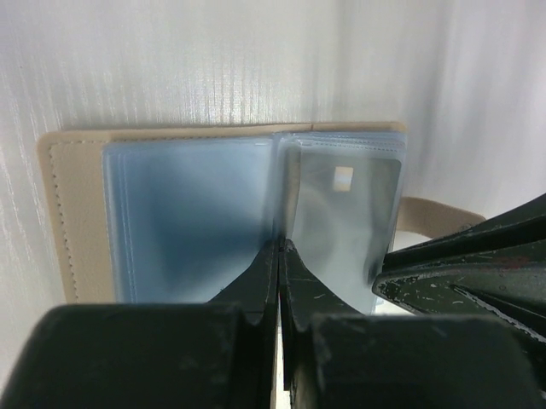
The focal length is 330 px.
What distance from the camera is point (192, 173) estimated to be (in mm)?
117

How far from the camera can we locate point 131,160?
10.8 cm

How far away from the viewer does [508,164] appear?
23.7 centimetres

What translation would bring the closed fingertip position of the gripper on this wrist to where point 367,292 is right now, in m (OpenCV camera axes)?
(0.045, 0.026, 0.022)

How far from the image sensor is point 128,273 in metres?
0.118

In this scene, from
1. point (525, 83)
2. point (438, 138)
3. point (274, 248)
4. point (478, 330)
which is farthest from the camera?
point (525, 83)

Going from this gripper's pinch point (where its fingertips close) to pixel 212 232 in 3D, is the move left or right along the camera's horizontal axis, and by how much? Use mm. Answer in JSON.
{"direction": "left", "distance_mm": 26}

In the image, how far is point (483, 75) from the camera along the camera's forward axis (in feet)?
0.643

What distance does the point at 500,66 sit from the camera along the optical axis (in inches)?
7.95

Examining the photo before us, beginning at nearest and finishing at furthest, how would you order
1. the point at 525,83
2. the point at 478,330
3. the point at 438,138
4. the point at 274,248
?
the point at 478,330
the point at 274,248
the point at 438,138
the point at 525,83

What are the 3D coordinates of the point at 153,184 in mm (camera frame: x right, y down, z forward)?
(-42, -7, 112)

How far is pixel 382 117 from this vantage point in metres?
0.166

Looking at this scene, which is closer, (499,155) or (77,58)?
(77,58)

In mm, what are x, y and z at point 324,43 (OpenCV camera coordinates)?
(20, -68, 140)

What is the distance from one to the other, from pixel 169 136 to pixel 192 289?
59 mm

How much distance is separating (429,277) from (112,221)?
0.127 metres

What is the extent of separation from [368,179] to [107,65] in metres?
0.111

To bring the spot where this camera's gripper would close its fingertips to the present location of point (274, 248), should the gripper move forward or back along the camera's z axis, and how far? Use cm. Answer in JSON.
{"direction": "back", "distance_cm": 1.9}

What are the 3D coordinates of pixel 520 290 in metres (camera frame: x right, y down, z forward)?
(0.092, 0.032, 0.125)

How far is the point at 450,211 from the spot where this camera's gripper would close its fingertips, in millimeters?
92

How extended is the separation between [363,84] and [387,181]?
4.7 cm

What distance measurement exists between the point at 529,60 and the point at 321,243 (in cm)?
19.3

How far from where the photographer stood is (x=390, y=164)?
0.154 metres

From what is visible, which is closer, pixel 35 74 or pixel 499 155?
pixel 35 74

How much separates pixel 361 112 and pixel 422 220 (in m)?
0.070

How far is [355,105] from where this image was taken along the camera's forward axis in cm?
15.6
